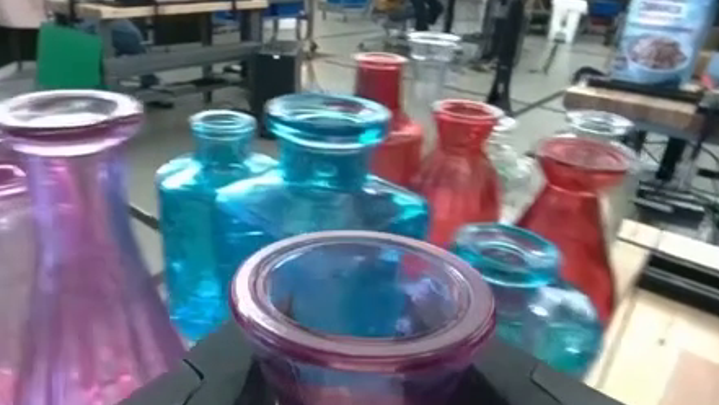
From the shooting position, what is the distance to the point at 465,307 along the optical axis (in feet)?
0.271

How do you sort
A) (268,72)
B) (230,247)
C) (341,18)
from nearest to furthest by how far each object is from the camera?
(230,247)
(268,72)
(341,18)

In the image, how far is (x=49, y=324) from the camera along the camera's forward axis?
132mm

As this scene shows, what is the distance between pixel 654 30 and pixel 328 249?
1.802 metres

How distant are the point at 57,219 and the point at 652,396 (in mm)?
506

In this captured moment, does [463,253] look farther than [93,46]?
No

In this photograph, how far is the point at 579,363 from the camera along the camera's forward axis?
165 mm

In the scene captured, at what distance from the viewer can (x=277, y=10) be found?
3.878m

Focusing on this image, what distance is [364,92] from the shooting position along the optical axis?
29.4 centimetres

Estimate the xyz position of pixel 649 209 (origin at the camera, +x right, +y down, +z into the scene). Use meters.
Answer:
(1.294, 0.037, 2.515)

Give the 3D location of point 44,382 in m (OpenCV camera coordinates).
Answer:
(-0.087, 0.050, 0.135)

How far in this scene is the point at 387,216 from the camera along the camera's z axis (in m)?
0.196

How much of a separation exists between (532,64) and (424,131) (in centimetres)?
514.8

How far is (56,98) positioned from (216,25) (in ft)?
12.638

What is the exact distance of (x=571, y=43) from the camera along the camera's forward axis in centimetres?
564.2

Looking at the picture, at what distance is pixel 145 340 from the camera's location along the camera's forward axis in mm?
144

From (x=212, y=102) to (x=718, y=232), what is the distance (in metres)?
2.919

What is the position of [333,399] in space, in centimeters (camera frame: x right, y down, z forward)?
(-0.4, 2.7, 7.3)

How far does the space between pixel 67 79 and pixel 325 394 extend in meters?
3.515

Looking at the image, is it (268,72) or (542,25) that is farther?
(542,25)

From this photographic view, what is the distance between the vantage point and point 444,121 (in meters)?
0.281

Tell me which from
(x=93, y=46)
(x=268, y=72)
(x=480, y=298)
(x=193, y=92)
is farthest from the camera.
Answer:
(x=193, y=92)

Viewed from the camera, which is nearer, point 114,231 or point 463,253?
point 114,231
